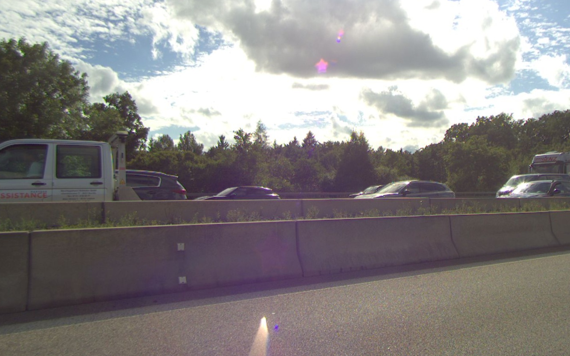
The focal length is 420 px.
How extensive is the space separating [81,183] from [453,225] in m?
7.01

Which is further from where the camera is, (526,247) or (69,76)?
(69,76)

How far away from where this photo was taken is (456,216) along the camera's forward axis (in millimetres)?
8386

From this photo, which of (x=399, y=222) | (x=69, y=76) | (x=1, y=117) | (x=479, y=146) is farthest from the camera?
(x=479, y=146)

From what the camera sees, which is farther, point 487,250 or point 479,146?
point 479,146

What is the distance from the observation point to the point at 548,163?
29.0 metres

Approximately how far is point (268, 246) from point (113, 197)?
3.22 metres

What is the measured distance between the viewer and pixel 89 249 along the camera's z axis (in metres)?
5.22

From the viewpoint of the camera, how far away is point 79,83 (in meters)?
35.5

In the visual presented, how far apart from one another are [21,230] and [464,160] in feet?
186

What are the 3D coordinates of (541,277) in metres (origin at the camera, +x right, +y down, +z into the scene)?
(4.02, 1.50, 6.40)

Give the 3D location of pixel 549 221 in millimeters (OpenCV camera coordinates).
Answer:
(6440, 1016, 9912)

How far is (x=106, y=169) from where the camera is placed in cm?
801

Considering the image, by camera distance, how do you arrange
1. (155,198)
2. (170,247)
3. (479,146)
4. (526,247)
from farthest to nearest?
(479,146) → (526,247) → (155,198) → (170,247)

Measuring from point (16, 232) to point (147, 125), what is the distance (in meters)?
65.8

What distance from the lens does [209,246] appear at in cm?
589

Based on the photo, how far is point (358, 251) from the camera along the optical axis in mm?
6976

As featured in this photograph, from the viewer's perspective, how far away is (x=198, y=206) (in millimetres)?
7136

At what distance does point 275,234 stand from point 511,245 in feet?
18.6

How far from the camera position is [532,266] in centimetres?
710

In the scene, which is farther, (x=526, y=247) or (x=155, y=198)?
(x=526, y=247)

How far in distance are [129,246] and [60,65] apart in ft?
104

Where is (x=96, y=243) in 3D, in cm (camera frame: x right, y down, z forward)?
(-228, 76, 522)
